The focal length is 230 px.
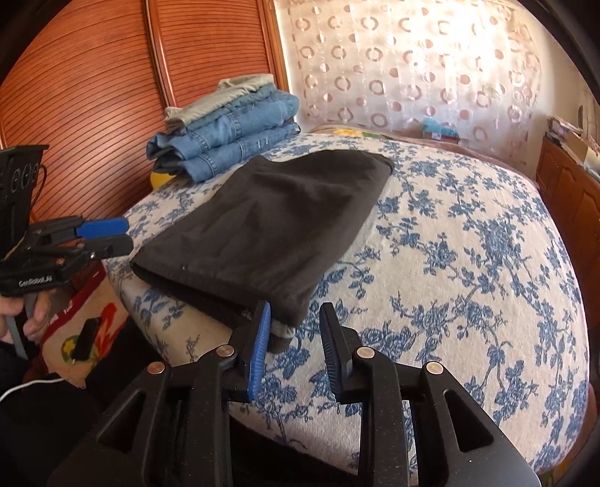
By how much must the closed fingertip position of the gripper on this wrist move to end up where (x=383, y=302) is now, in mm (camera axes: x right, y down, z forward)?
(63, 2, 25)

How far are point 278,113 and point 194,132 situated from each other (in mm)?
168

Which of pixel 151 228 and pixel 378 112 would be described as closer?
pixel 151 228

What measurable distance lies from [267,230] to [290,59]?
2.369m

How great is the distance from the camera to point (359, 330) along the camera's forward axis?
141mm

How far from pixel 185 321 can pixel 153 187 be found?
0.640 m

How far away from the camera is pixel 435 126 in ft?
4.714

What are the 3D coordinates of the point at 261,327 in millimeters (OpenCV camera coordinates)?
(-14, 34, 95)

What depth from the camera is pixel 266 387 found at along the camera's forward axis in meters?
0.121

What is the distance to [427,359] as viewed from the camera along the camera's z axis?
0.115 metres

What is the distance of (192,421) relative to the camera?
0.144ft

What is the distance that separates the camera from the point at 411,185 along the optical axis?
10.40 inches

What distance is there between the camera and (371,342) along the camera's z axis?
0.134 metres

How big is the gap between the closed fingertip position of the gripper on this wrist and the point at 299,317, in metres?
0.006

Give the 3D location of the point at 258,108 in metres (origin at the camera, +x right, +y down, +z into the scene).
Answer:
(-0.065, -0.263, 0.373)

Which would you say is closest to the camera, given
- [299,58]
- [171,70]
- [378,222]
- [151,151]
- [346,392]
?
[346,392]

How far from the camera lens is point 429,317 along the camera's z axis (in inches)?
5.36

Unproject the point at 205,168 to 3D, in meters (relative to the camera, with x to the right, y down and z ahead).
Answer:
(-0.142, -0.129, 0.340)

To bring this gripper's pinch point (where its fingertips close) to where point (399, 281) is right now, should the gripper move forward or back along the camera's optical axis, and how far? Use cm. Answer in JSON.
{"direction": "forward", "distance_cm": 3.5}

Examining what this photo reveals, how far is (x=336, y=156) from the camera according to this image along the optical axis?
285 millimetres

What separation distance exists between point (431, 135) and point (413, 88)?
447 mm

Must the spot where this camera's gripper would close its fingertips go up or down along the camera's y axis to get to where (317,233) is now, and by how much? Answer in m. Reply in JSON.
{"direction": "up", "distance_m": 0.048}

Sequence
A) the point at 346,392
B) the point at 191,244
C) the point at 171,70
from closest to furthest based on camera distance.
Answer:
1. the point at 346,392
2. the point at 191,244
3. the point at 171,70

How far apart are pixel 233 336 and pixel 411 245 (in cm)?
17.0

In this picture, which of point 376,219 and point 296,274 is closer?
point 296,274

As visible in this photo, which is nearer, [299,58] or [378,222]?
[378,222]

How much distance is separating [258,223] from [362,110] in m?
2.077
